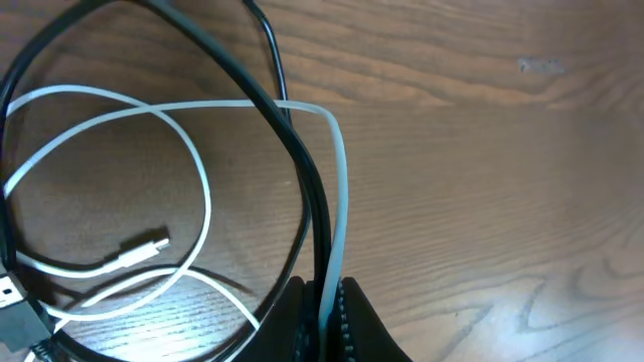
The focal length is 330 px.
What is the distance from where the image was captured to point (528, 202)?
1.071ft

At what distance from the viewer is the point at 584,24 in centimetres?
38.9

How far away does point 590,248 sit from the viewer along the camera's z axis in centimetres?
38.0

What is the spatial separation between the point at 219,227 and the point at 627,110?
543 mm

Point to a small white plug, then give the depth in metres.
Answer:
(143,247), 0.169 metres

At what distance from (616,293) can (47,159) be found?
576mm

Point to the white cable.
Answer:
(342, 191)

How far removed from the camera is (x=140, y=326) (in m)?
0.169

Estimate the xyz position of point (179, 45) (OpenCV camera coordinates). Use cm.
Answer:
(-8.1, -7.6, 18.1)

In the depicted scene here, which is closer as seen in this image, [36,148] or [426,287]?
[36,148]

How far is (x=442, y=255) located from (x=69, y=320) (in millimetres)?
248

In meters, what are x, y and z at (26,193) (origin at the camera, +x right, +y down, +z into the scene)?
(-0.138, 0.006, 0.149)

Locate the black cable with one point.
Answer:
[302,166]

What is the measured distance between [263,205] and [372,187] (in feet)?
0.272

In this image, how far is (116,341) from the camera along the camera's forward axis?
164mm

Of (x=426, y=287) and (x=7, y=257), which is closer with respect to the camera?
(x=7, y=257)

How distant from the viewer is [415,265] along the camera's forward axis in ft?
0.838

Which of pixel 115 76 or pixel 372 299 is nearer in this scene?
pixel 115 76

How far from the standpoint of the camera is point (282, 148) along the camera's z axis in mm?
208

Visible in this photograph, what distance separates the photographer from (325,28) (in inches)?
8.84
